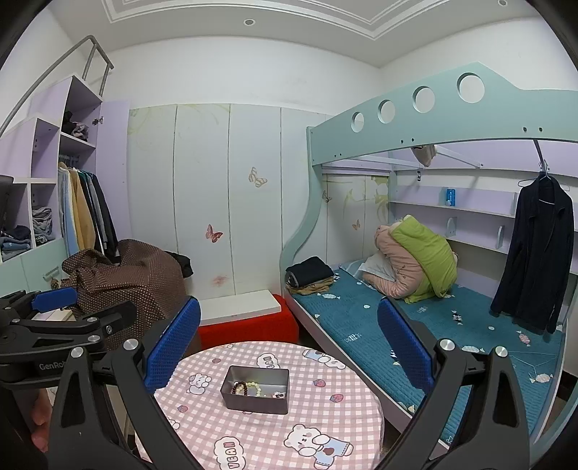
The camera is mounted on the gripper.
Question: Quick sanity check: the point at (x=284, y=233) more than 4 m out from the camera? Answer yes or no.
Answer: No

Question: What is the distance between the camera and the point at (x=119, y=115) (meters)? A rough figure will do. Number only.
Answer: 1.1

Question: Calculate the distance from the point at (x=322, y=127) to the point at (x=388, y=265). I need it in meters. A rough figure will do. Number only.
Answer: 1.1

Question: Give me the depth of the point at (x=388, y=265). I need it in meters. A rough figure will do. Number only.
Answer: 1.5

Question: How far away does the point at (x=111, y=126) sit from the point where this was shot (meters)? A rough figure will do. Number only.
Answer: 1.0

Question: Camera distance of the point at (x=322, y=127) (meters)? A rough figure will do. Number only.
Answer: 1.4

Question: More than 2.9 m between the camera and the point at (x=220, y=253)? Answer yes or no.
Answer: No

